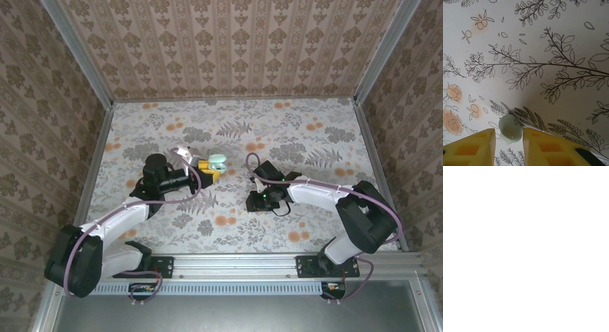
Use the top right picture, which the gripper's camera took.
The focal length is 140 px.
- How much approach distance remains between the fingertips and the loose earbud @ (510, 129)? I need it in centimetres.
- 0.8 centimetres
